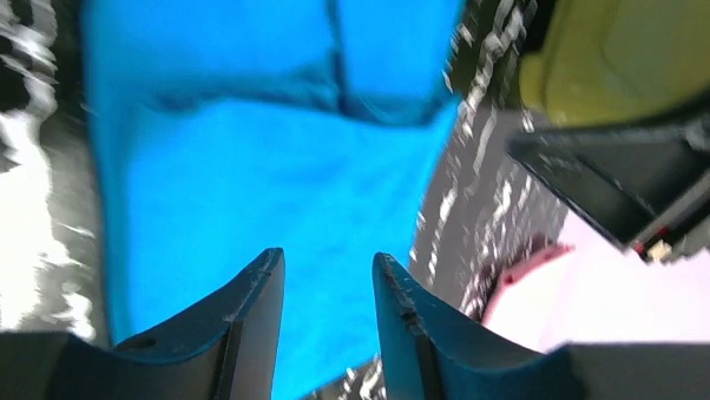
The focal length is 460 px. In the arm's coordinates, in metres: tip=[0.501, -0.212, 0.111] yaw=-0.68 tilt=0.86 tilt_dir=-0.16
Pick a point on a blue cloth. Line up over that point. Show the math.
Blue cloth: at (255, 40)
Spot straight below the gripper: (193, 181)
Error right in the picture ≈ 0.039 m
Error up in the picture ≈ 0.056 m
Picture right, in the arm's axes = (cos(yaw), sin(yaw)) = (cos(-0.68), sin(-0.68)) = (0.778, -0.629)
Picture up, in the arm's axes = (-sin(yaw), cos(yaw)) = (0.629, 0.778)
Move = error right × picture right + error up × picture up = 0.039 × (0.778, -0.629) + 0.056 × (0.629, 0.778) = (0.066, 0.019) m
New position = tip + move = (0.501, -0.212) + (0.066, 0.019) = (0.567, -0.193) m
Length of the move = √(0.066² + 0.019²) = 0.069 m
Lined up before moving (within 0.02 m)? 0.069 ≥ 0.02, so no
